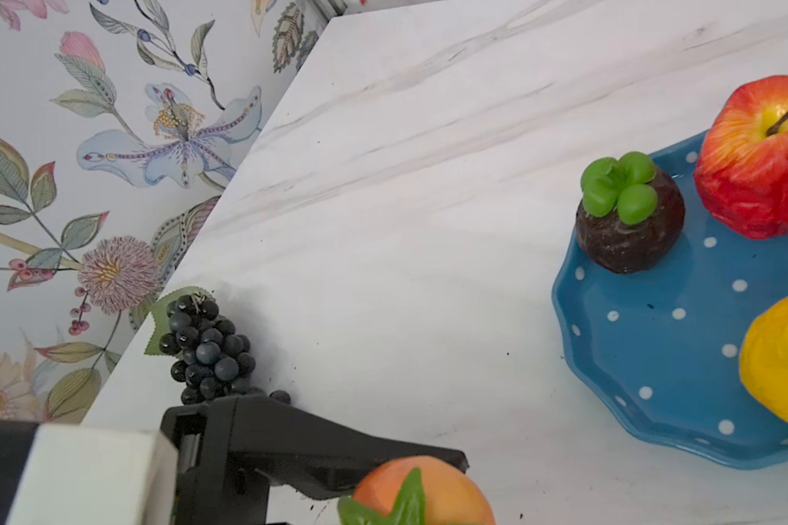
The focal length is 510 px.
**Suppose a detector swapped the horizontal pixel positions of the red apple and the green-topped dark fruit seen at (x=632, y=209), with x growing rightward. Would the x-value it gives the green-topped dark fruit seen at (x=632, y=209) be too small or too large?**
Too large.

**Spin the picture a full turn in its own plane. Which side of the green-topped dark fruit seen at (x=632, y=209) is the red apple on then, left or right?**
Right.

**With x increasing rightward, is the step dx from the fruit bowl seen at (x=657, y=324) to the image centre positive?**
No.

